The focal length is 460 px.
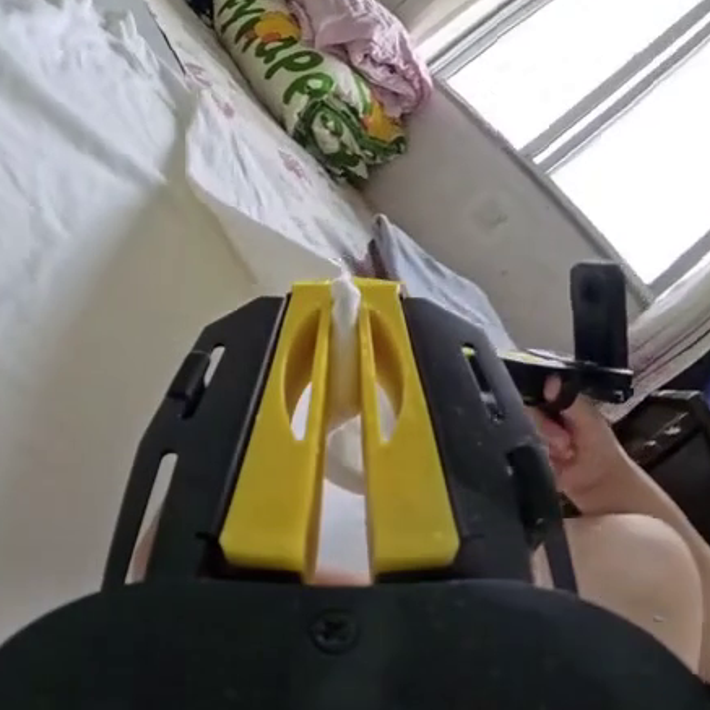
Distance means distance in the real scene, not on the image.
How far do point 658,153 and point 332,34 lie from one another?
5.075 ft

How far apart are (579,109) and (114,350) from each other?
232.6 centimetres

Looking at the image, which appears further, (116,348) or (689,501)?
(689,501)

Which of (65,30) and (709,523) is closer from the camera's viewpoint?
(65,30)

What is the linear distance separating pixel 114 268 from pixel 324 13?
1680 millimetres

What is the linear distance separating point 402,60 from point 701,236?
1484 millimetres

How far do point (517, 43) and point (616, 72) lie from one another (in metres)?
0.594

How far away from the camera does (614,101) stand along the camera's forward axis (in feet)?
5.767

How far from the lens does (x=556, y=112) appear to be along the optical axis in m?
1.914

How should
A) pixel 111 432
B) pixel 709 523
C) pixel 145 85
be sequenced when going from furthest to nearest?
pixel 709 523 → pixel 145 85 → pixel 111 432

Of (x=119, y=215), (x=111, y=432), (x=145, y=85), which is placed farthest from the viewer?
(x=145, y=85)

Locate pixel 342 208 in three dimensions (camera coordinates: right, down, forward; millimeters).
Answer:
(-41, -451, 1363)

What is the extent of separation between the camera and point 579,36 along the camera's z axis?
1862 mm

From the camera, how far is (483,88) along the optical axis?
2.119 metres

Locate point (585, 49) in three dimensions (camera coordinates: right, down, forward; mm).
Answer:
(1230, -1539, 1844)

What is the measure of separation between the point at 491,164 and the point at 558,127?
0.489 m

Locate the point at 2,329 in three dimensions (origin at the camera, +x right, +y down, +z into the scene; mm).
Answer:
(-178, -6, 191)

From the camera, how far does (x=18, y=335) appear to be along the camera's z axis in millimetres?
198

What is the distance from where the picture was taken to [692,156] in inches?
62.94

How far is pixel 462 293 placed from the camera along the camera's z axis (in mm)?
1080

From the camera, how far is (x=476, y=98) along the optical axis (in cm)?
213.4

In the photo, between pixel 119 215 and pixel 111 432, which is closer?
pixel 111 432

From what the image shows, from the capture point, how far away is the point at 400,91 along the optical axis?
67.96 inches
